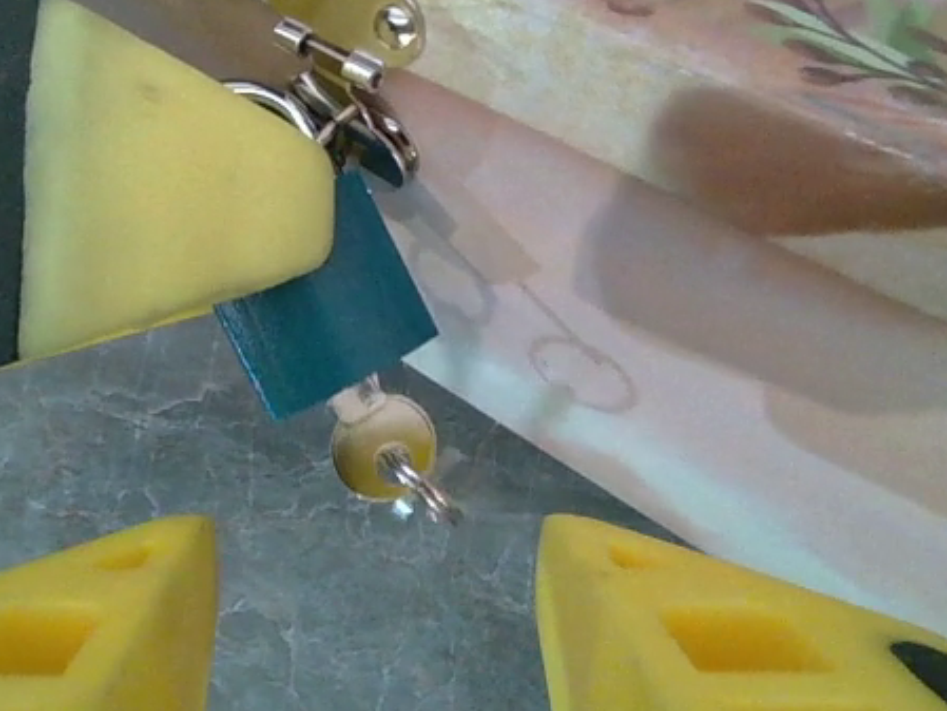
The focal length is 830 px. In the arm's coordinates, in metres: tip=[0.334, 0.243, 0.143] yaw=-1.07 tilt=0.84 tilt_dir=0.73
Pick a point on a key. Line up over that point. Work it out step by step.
Key: at (384, 444)
Going straight down, the gripper lands at: (501, 550)
Error right in the image ≈ -0.003 m
Error up in the image ≈ 0.014 m
Image right, in the arm's axes = (cos(yaw), sin(yaw)) = (cos(-1.07), sin(-1.07)) = (0.480, -0.877)
Image up, in the arm's axes = (-sin(yaw), cos(yaw)) = (0.877, 0.480)
Move = error right * image right + error up * image up = -0.003 * (0.480, -0.877) + 0.014 * (0.877, 0.480) = (0.011, 0.009) m
Target = tip + move = (0.334, 0.243) + (0.011, 0.009) = (0.345, 0.252) m
Length of the move = sqrt(0.011^2 + 0.009^2) = 0.014 m
Lined up to begin with (within 0.02 m)? 0.014 < 0.02, so yes
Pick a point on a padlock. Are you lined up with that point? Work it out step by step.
Padlock: at (323, 311)
Going straight down, the gripper lands at: (501, 550)
Error right in the image ≈ -0.006 m
Error up in the image ≈ 0.028 m
Image right, in the arm's axes = (cos(yaw), sin(yaw)) = (cos(-1.07), sin(-1.07)) = (0.480, -0.877)
Image up, in the arm's axes = (-sin(yaw), cos(yaw)) = (0.877, 0.480)
Move = error right * image right + error up * image up = -0.006 * (0.480, -0.877) + 0.028 * (0.877, 0.480) = (0.022, 0.019) m
Target = tip + move = (0.334, 0.243) + (0.022, 0.019) = (0.356, 0.262) m
Length of the move = sqrt(0.022^2 + 0.019^2) = 0.029 m
Lined up (within 0.02 m)? 0.029 >= 0.02, so no
